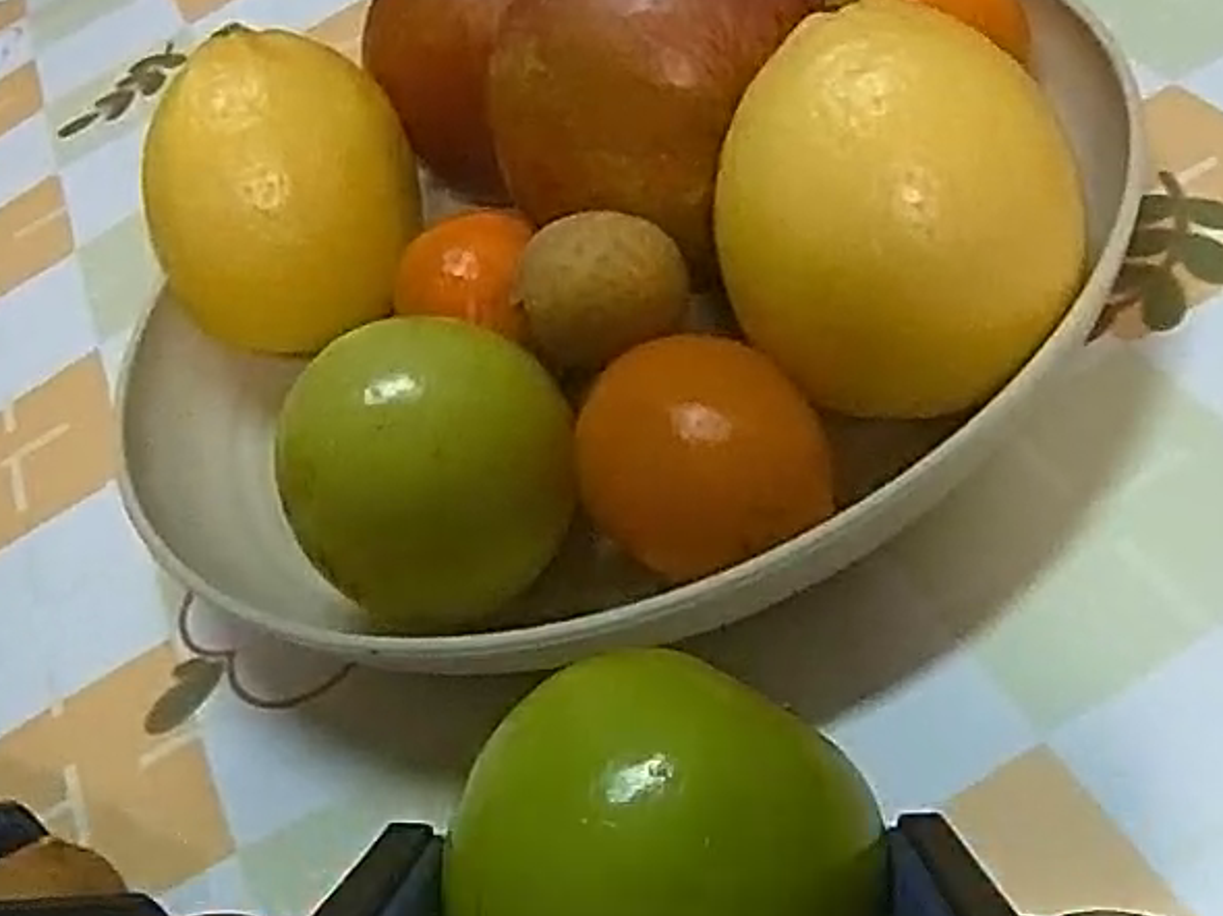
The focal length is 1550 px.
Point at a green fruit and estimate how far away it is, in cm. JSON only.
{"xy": [660, 854], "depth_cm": 12.4}
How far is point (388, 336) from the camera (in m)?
0.234
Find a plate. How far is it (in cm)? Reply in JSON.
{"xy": [189, 405], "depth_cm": 30.0}
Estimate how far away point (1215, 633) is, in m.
0.209
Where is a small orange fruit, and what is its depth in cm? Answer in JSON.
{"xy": [695, 434], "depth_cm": 21.9}
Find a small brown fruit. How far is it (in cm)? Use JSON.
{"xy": [604, 284], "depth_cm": 23.8}
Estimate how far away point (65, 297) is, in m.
0.386
